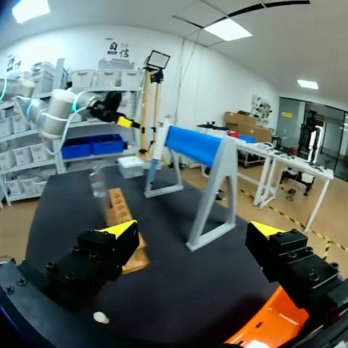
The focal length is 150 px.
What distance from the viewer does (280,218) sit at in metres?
1.536

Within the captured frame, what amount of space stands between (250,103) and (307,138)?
7.042ft

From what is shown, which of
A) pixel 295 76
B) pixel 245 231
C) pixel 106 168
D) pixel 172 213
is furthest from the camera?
pixel 295 76

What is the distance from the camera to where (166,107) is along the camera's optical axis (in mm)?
2538

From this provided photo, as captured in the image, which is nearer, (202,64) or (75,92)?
(75,92)

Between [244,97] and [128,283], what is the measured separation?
4307mm

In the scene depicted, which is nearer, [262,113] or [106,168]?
[106,168]

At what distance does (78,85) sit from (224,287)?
210.1cm

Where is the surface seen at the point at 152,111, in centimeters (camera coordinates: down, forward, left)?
(-104.7, 241.5, 38.1)

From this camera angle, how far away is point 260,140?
297.3 centimetres

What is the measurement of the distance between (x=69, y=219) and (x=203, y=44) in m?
3.487

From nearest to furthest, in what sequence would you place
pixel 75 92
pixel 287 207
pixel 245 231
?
1. pixel 245 231
2. pixel 75 92
3. pixel 287 207

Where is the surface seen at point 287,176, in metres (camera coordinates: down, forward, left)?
(0.070, 2.468, -2.269)

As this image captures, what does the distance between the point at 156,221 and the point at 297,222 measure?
75.82 inches

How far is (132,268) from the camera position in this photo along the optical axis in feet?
0.908

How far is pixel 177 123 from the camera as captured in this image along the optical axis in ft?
9.115

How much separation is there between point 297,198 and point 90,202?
2754mm

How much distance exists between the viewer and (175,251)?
34.4 cm

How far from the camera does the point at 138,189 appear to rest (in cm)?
62.4

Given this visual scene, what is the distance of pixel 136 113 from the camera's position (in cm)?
219.1

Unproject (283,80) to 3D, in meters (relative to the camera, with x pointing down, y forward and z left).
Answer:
(-2.850, 3.062, -3.180)

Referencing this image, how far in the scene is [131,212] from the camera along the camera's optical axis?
1.593 ft

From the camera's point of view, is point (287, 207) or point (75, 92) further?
point (287, 207)
